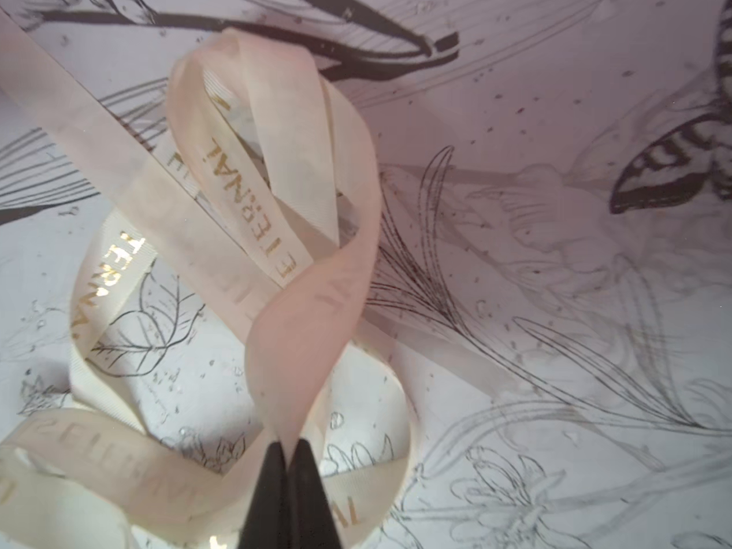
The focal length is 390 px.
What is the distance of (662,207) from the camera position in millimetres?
164

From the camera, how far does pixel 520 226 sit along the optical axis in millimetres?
160

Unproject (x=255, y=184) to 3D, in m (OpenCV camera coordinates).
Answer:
(-0.044, -0.033, 0.145)

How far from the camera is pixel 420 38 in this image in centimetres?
15.0

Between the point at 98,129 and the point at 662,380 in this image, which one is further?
the point at 662,380

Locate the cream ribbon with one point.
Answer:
(282,312)

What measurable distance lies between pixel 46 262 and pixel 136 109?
73 millimetres

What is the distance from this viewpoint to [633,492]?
0.173 meters

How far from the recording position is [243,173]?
145 mm

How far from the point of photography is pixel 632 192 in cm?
16.3

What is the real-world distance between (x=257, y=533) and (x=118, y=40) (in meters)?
0.172

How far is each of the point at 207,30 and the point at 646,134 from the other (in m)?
0.169

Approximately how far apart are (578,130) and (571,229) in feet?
0.112

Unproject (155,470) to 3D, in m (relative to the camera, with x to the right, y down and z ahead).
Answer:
(-0.085, 0.074, 0.149)

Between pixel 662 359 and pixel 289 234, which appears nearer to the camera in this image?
pixel 289 234

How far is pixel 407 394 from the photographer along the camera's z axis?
0.533 feet

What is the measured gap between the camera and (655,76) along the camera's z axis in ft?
0.524
